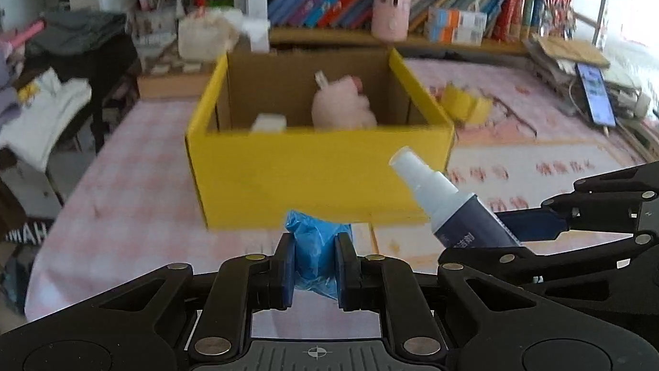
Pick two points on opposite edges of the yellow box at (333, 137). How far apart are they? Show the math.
Actual size ≈ 23.7 cm
Edge pixels: (186, 142), (454, 134)
Size in the image = sqrt((454 - 186)^2 + (142 - 134)^2) = 268 px
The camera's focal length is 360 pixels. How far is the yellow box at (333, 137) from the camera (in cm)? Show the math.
Depth = focal length * actual size / size in the image = 360 * 23.7 / 268 = 31.8 cm
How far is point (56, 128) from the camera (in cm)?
50.5
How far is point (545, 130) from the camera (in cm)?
55.0
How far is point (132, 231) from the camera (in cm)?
34.4
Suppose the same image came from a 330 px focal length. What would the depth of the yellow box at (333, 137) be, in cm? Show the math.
Depth = focal length * actual size / size in the image = 330 * 23.7 / 268 = 29.2 cm
